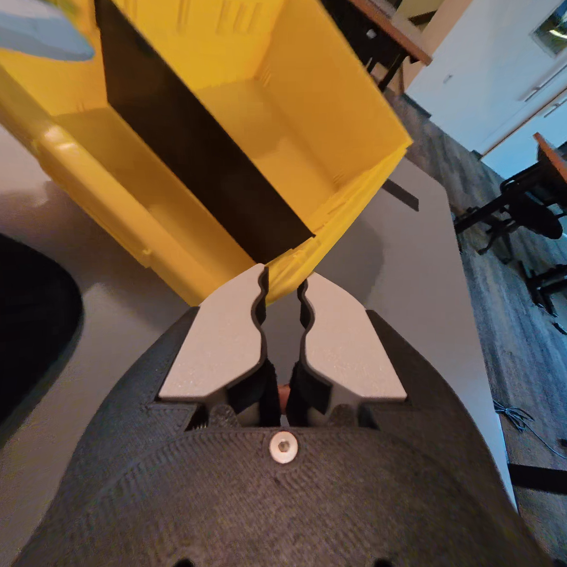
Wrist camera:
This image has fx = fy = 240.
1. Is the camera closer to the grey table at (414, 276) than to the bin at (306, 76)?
No
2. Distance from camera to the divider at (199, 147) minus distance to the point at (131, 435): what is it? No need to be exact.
Approximately 12 cm
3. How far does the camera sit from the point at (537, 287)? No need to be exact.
Approximately 229 cm
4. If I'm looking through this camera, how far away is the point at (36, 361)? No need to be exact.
Approximately 12 cm
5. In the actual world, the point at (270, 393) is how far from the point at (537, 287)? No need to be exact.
Approximately 324 cm
